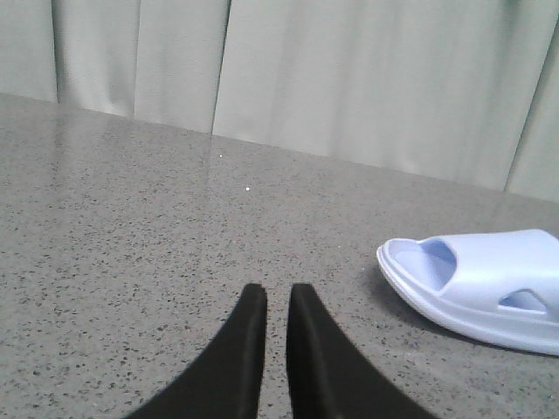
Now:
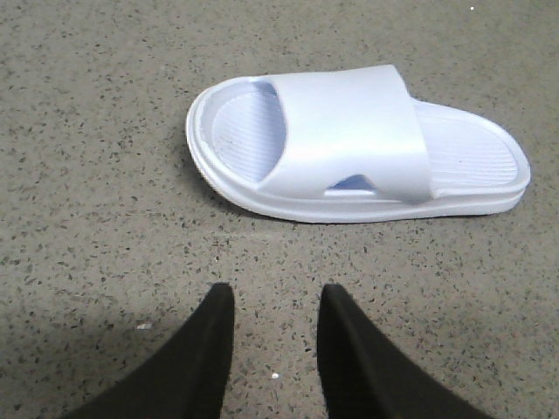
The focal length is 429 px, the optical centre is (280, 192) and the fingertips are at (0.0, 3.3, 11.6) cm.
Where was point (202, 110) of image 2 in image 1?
[388, 245]
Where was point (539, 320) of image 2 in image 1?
out of view
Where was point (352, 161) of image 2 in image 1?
[519, 278]
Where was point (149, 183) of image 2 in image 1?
[349, 299]
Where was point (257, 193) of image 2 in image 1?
[439, 299]
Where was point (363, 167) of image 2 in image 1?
[529, 281]
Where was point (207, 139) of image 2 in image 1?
[395, 259]
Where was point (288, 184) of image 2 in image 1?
[465, 292]
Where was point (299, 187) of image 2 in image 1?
[474, 295]
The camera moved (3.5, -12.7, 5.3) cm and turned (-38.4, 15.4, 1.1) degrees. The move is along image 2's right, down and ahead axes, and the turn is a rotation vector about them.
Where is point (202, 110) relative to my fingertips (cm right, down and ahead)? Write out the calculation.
Same point in image 1: (388, 245)
Lens distortion: small
Corrected for the turn = (388, 245) rotated by (38.4, -15.4, -1.1) degrees = (271, -69)
Disparity in y = -69 - 110 = -179 px
Pixels from centre = -69 - 192 = -261 px
Depth = (focal length × move down - pixels from centre × move ahead) / disparity = (429 × (-12.7) - (-261) × 5.3) / (-179) = (-5448.3 - (-1383.3)) / (-179) = -4065 / (-179) = 22.7 cm
Right of the camera = (x - centre x) × depth / focal length = (202 - 280) × 22.7 / 429 = -4.1 cm
Down from the camera = (y - centre y) × depth / focal length = (110 - 192) × 22.7 / 429 = -4.3 cm
Offset = (right, down, depth) - fingertips = (-4.1, -4.3, 22.7) - (0.0, 3.3, 11.6) = (-4.1, -7.6, 11.1) cm
Between the fingers? no
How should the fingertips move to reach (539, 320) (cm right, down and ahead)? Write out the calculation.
Same point in image 1: out of view, so can't triangulate
Estimated depth ≈ 27.5 cm
Right of the camera ≈ 16.4 cm
Down from the camera ≈ 8.1 cm
Offset = (right, down, depth) - fingertips = (16.4, 8.1, 27.5) - (0.0, 3.3, 11.6) = (16.4, 4.8, 15.9) cm
Between the fingers? no
